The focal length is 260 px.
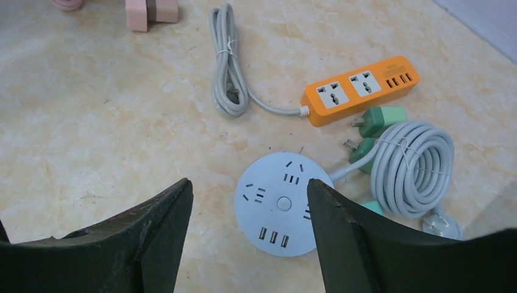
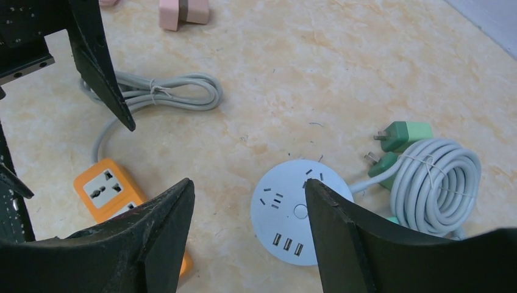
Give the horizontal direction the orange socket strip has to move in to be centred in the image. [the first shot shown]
left
